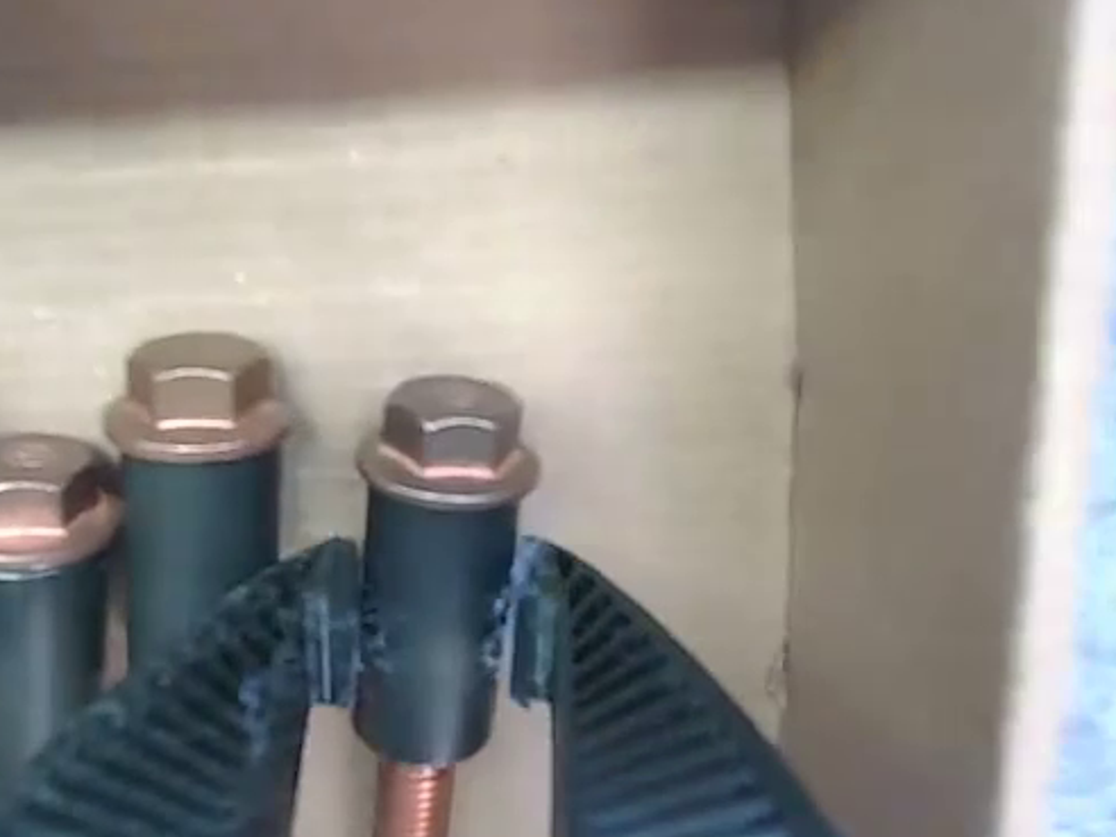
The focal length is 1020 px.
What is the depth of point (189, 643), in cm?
10.2
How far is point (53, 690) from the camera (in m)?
0.121
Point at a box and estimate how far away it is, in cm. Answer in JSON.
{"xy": [708, 141], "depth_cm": 12.0}
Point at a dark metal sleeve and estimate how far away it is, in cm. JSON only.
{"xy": [436, 563], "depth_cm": 11.0}
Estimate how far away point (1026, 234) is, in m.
0.081
